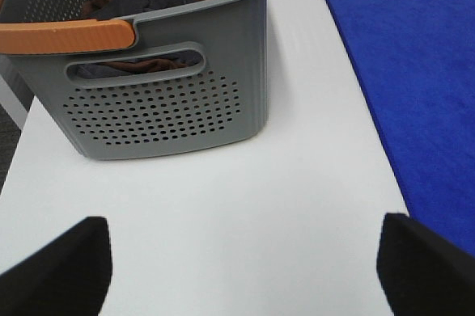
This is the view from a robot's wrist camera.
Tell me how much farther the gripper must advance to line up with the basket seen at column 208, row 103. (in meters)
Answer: ~0.289m.
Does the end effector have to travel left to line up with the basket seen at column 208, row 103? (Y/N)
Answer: Y.
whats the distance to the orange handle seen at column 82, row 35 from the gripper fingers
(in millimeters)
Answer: ~250mm.
